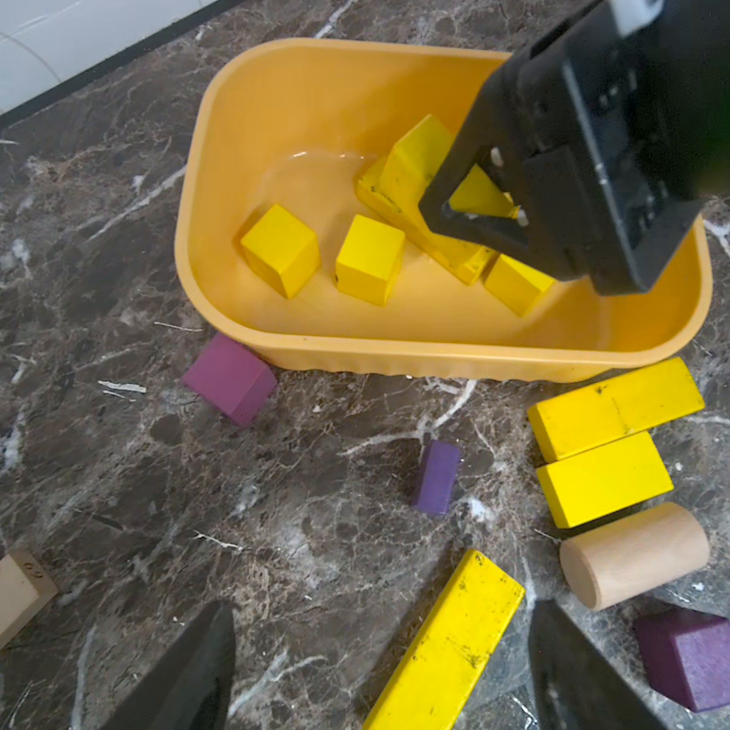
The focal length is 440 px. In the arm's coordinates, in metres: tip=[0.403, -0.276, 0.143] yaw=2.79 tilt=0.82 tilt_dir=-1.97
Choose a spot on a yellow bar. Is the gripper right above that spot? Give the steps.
Yellow bar: at (410, 720)
Going straight down, the gripper lands at: (370, 578)
Offset right in the image ≈ 0.017 m
Offset up in the image ≈ -0.051 m
Image right, in the arm's axes = (cos(yaw), sin(yaw)) = (cos(2.79), sin(2.79)) = (-0.939, 0.344)
Image up, in the arm's axes = (-sin(yaw), cos(yaw)) = (-0.344, -0.939)
Move = offset right × image right + offset up × image up = 0.017 × (-0.939, 0.344) + (-0.051) × (-0.344, -0.939) = (0.002, 0.054) m
Target = tip + move = (0.403, -0.276) + (0.002, 0.054) = (0.405, -0.222) m
Length of the move = √(0.002² + 0.054²) = 0.054 m
Lined up (within 0.02 m)? 0.054 ≥ 0.02, so no
